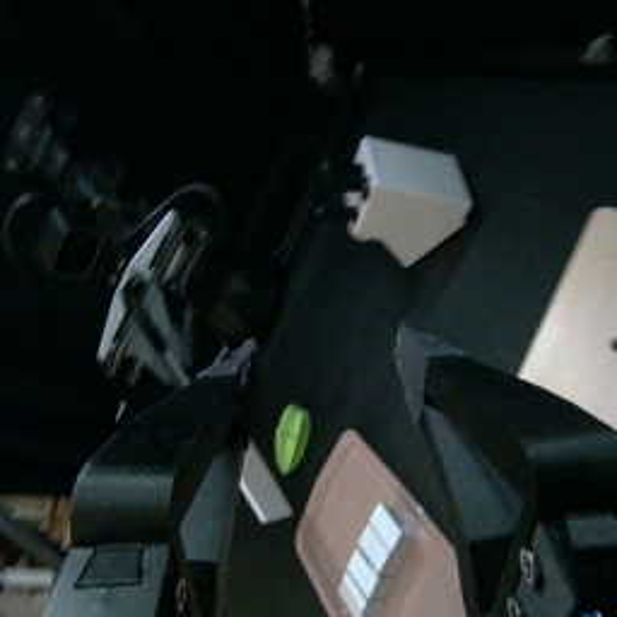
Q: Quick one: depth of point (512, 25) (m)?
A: 0.461 meters
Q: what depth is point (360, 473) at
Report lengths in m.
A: 0.485 meters
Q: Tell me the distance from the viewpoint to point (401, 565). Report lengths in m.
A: 0.409 meters
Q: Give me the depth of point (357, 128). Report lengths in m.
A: 0.728 meters
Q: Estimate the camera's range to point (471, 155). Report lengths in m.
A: 0.519 meters
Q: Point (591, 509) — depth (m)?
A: 0.071 meters
